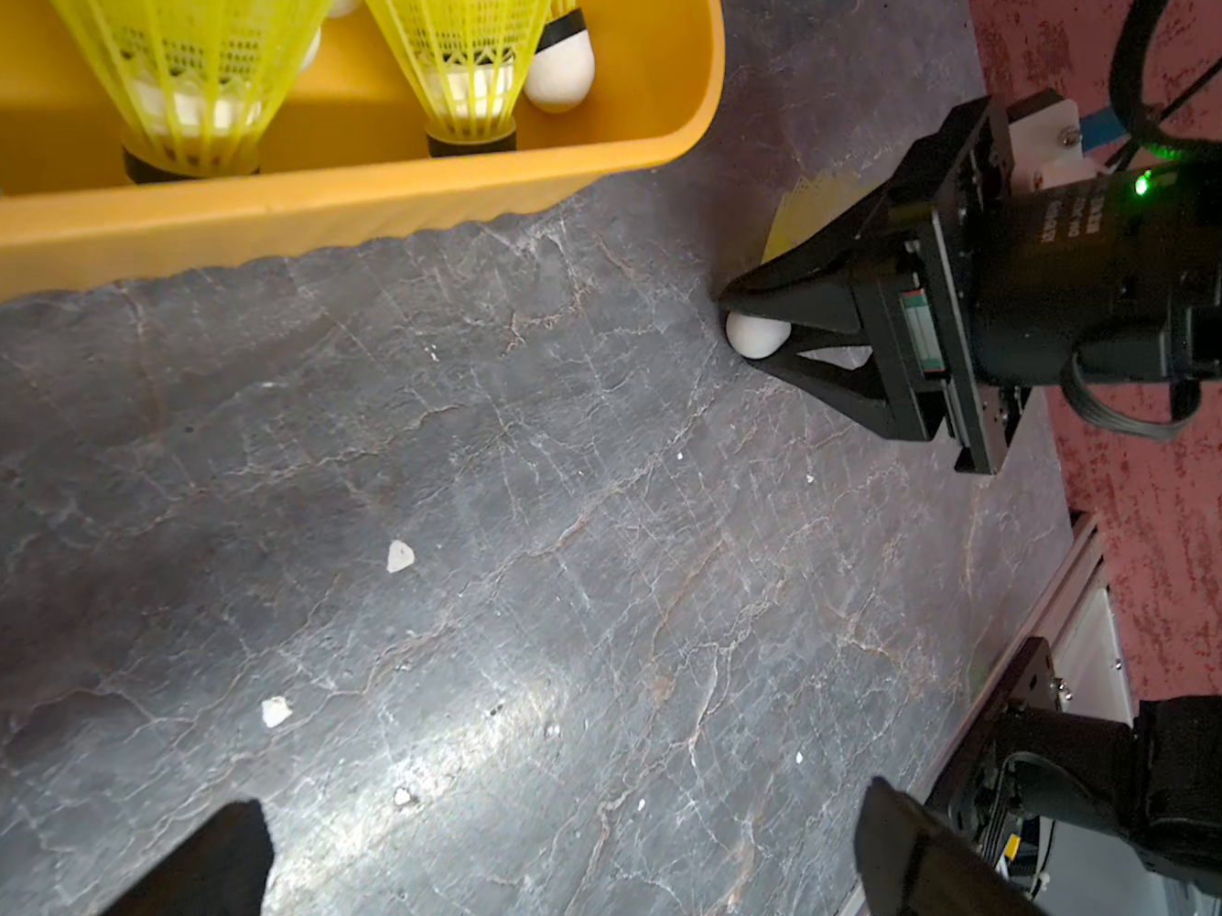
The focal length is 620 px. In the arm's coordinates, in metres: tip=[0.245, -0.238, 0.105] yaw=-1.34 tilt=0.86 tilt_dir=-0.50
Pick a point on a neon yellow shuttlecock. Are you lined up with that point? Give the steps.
Neon yellow shuttlecock: pixel (191, 15)
Going straight down, the gripper lands at: (356, 713)
Gap right in the image ≈ -0.054 m
Gap up in the image ≈ 0.123 m
Image right, in the arm's axes = (cos(yaw), sin(yaw)) = (cos(-1.34), sin(-1.34)) = (0.229, -0.973)
Image up, in the arm's axes = (-sin(yaw), cos(yaw)) = (0.973, 0.229)
Move = gap right · image right + gap up · image up = -0.054 · (0.229, -0.973) + 0.123 · (0.973, 0.229) = (0.107, 0.081) m
Target = tip + move = (0.245, -0.238) + (0.107, 0.081) = (0.352, -0.157) m
Distance to move = √(0.107² + 0.081²) = 0.134 m
Lined up (within 0.02 m)? 0.134 ≥ 0.02, so no
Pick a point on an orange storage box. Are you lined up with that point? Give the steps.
Orange storage box: pixel (350, 182)
Going straight down, the gripper lands at: (356, 713)
Gap right in the image ≈ -0.030 m
Gap up in the image ≈ 0.101 m
Image right, in the arm's axes = (cos(yaw), sin(yaw)) = (cos(-1.34), sin(-1.34)) = (0.229, -0.973)
Image up, in the arm's axes = (-sin(yaw), cos(yaw)) = (0.973, 0.229)
Move = gap right · image right + gap up · image up = -0.030 · (0.229, -0.973) + 0.101 · (0.973, 0.229) = (0.091, 0.052) m
Target = tip + move = (0.245, -0.238) + (0.091, 0.052) = (0.336, -0.186) m
Distance to move = √(0.091² + 0.052²) = 0.105 m
Lined up (within 0.02 m)? 0.105 ≥ 0.02, so no
